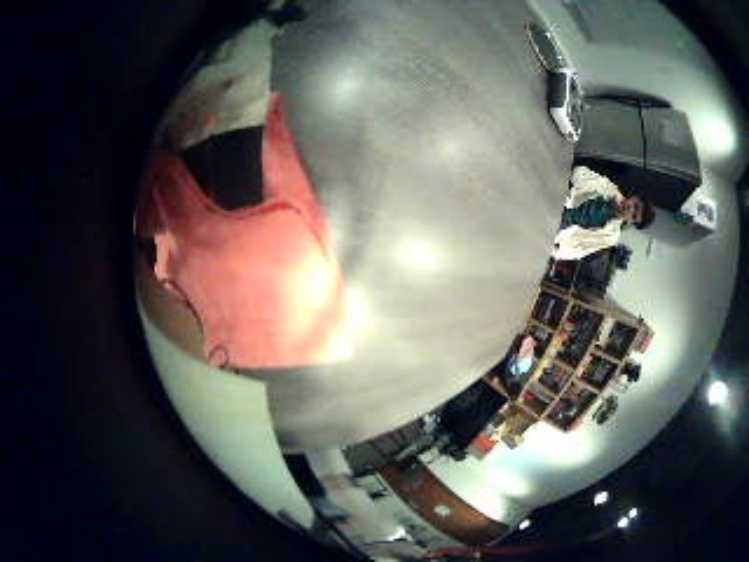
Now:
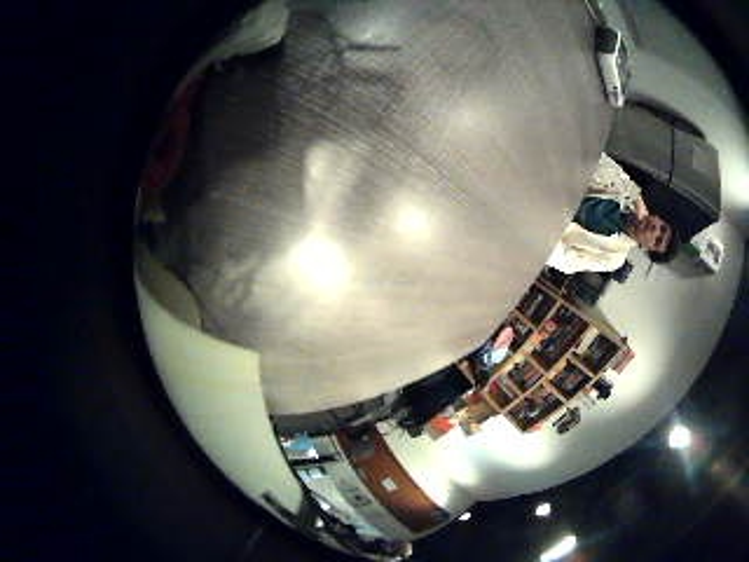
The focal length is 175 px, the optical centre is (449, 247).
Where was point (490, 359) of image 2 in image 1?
[518, 370]
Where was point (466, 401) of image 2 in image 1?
[504, 415]
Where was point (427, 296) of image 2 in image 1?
[461, 332]
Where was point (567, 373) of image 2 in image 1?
[595, 366]
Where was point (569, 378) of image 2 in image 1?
[598, 369]
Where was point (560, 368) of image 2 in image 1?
[587, 363]
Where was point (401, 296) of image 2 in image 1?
[448, 336]
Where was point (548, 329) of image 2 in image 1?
[567, 329]
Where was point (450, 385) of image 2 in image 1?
[485, 403]
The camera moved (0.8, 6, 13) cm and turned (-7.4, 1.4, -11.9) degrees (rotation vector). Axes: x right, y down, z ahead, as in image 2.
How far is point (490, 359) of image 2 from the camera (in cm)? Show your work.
In image 1: (518, 370)
Lens distortion: too large to triangulate
Estimated depth: about 123.6 cm
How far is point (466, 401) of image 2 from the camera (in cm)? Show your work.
In image 1: (504, 415)
Lens distortion: too large to triangulate
Estimated depth: about 175.9 cm
